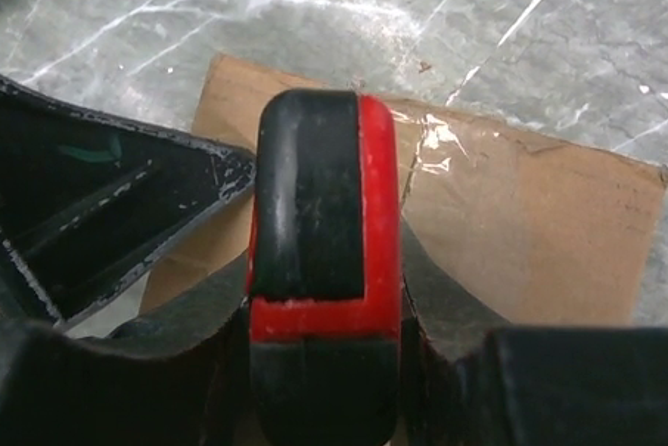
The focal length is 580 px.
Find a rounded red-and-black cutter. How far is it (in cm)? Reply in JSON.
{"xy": [325, 269], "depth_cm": 7.7}
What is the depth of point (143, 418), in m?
0.052
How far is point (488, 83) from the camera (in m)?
0.297
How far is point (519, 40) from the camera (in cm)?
29.5
